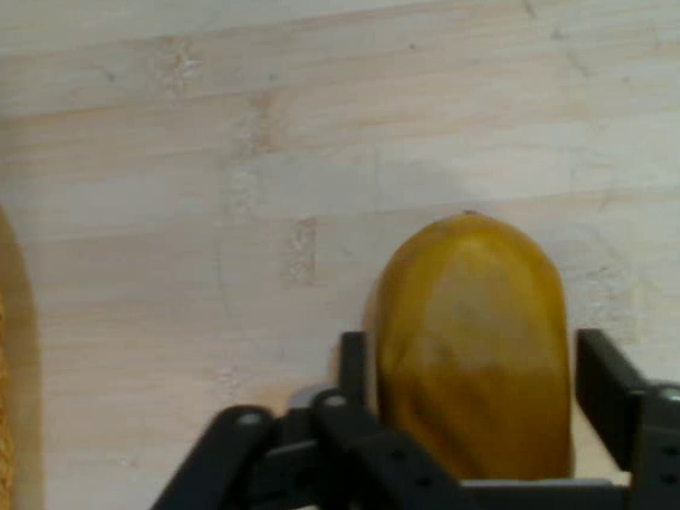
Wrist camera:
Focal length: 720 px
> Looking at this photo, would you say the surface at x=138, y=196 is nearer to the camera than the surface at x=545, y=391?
No
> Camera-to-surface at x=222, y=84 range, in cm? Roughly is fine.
26
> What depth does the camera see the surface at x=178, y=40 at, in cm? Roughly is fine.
26
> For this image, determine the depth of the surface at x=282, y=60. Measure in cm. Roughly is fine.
26
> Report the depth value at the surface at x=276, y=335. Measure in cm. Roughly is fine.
24
